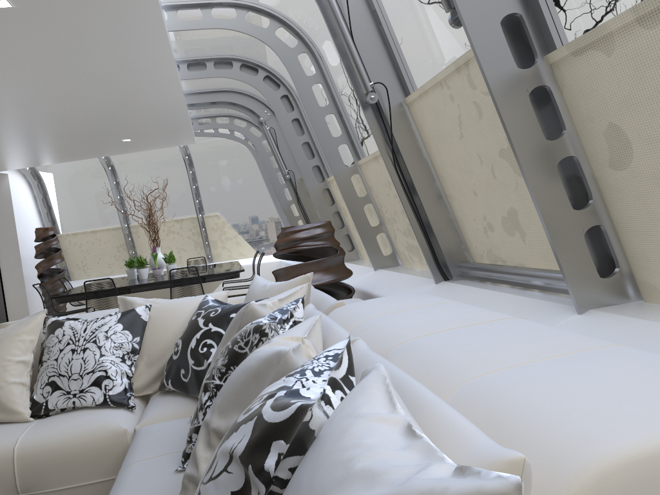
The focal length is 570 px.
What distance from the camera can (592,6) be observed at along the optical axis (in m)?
1.95

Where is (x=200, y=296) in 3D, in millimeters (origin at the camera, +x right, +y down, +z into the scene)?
(-716, 273, 3165)

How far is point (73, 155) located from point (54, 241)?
1.81 metres

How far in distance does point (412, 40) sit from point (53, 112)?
495cm

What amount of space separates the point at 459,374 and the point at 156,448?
50.9 inches

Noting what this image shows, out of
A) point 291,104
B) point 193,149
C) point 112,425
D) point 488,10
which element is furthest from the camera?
point 193,149

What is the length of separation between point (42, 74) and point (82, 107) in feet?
4.52

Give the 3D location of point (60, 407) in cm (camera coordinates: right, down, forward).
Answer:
(-126, 74, 267)

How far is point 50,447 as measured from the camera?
238 cm

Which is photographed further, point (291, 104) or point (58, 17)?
point (291, 104)

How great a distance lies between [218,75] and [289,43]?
130 centimetres

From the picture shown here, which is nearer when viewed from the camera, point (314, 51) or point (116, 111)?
point (314, 51)

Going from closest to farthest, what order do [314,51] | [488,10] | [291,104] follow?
[488,10] < [314,51] < [291,104]

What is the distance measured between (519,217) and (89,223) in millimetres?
10631

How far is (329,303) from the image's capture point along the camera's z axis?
2.70 m

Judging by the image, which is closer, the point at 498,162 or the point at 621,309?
the point at 621,309

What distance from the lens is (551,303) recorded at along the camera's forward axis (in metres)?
2.53

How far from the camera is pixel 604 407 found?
0.94m

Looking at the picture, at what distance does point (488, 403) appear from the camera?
1.08 m

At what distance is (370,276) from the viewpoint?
16.9ft

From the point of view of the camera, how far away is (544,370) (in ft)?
3.84

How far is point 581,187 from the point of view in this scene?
235 centimetres

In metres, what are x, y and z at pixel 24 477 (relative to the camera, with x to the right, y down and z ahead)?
(-1.25, 0.94, 2.34)
